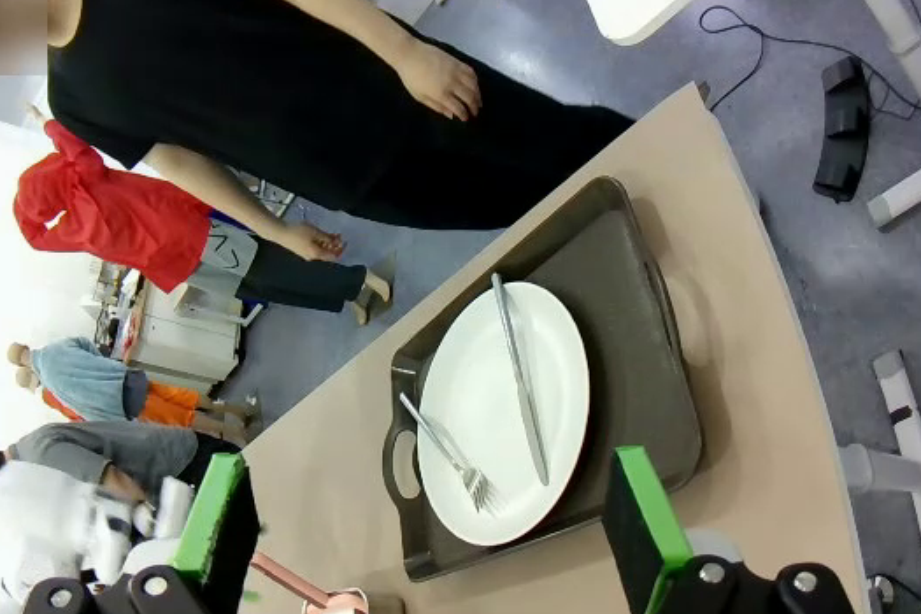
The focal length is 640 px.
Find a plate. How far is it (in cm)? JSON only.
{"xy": [469, 395], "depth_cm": 66.5}
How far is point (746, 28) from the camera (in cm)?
149.0
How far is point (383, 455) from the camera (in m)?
0.76
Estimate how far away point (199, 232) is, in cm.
249.0
